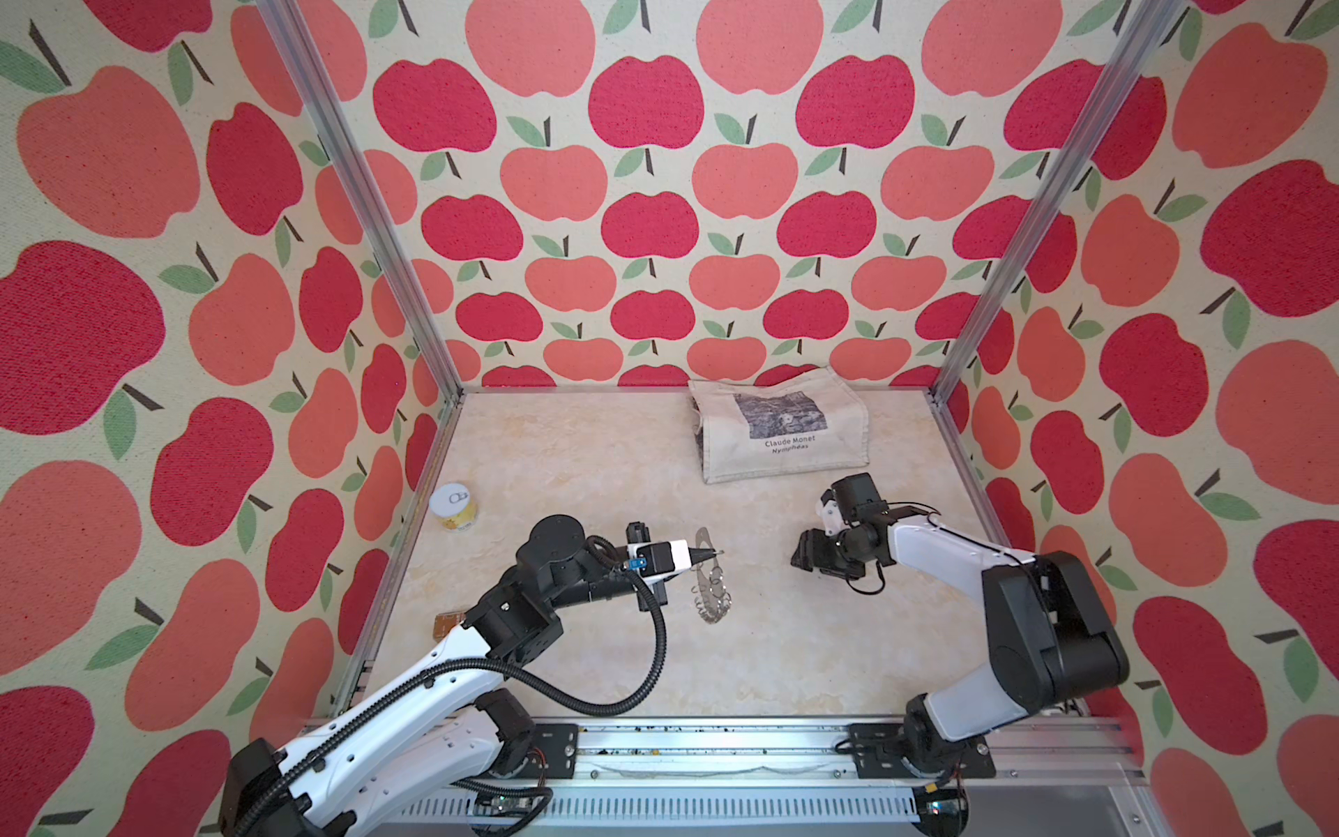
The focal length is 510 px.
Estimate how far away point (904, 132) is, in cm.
86.1
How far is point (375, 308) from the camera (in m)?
0.964
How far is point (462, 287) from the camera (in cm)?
107.9
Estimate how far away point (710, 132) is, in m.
0.869
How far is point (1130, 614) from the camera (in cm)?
74.5
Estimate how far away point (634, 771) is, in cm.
73.7
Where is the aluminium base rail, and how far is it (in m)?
(607, 751), 0.766 m
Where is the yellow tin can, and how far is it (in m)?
(453, 503), 0.971 m
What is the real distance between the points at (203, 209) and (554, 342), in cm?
64.9
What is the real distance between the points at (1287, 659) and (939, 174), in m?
0.809
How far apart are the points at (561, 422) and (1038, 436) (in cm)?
96.0
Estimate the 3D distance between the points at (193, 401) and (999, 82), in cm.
120.6
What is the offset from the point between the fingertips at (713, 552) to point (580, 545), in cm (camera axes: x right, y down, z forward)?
-14.4, -3.3, -11.6
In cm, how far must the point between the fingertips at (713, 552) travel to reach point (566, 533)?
19.7
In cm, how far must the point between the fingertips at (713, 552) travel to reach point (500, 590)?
25.2
